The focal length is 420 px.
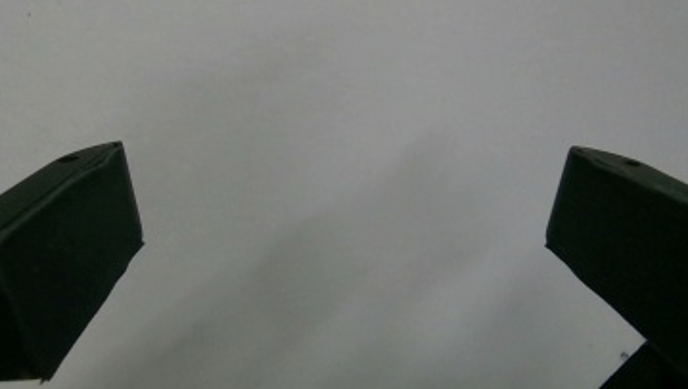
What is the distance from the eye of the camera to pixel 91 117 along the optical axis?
153mm

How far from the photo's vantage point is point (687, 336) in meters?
0.065

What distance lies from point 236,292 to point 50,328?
77mm

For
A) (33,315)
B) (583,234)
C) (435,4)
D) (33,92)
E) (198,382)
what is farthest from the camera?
(435,4)

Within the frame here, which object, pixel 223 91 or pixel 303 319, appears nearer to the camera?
pixel 303 319

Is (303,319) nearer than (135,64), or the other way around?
(303,319)

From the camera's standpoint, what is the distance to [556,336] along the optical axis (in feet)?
0.465

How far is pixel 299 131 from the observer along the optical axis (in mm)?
159

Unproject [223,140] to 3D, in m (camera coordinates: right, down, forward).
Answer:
(-0.046, -0.020, 0.155)

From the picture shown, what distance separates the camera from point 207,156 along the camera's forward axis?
152mm

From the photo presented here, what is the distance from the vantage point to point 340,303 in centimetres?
13.8

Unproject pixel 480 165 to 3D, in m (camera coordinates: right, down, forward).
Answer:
(0.051, -0.011, 0.161)

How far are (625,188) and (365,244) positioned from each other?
3.35 inches

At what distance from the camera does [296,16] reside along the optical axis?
0.177 meters

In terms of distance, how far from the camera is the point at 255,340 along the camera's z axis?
132 millimetres

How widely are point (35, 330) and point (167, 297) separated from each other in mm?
78

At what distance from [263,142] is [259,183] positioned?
0.016 m

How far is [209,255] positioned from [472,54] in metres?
0.133

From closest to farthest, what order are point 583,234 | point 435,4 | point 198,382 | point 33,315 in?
point 33,315 → point 583,234 → point 198,382 → point 435,4

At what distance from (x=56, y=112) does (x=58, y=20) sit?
0.045m

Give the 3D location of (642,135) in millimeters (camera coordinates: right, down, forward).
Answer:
(119, -24, 172)

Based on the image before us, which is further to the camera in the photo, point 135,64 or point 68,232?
point 135,64

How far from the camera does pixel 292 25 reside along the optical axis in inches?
6.91
